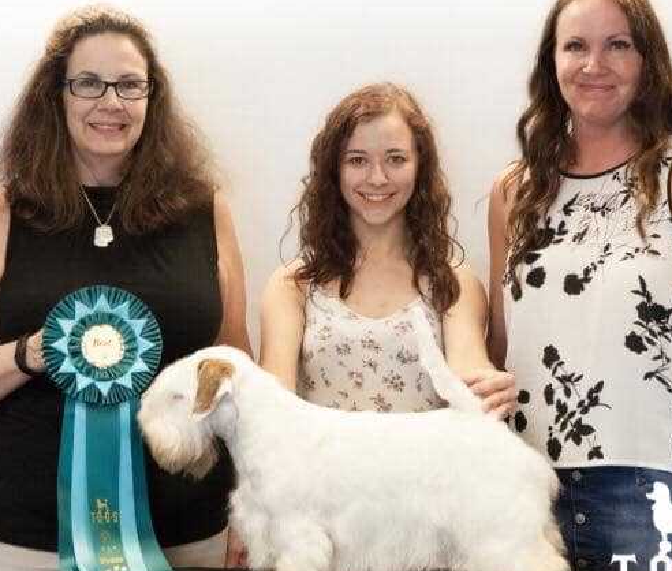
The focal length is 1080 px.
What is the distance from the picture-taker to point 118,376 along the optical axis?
6.98 feet

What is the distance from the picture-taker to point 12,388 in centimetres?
221

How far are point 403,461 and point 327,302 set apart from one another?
1.77 feet

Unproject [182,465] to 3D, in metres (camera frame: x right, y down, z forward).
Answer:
(-0.26, 0.31, 1.85)

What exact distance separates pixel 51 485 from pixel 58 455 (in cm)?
6

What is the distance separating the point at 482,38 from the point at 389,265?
0.88 metres

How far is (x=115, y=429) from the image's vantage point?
2155 millimetres

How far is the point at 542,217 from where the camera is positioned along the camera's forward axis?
87.6 inches

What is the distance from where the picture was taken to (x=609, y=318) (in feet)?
6.73

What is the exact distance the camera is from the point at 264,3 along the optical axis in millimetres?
2869

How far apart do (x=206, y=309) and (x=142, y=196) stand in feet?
0.96

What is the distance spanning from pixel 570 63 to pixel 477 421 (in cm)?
77

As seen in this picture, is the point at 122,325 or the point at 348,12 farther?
the point at 348,12

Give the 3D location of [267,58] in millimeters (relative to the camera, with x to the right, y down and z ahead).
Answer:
(-185, -612, 2888)

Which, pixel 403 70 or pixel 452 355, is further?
pixel 403 70

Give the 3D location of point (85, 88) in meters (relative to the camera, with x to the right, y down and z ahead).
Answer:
(-0.54, -0.42, 2.29)

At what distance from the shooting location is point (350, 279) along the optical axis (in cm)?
226

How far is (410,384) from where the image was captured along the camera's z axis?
7.15 feet

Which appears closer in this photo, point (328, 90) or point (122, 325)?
point (122, 325)

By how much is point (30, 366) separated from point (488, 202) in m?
1.19

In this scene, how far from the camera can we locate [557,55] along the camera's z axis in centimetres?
219
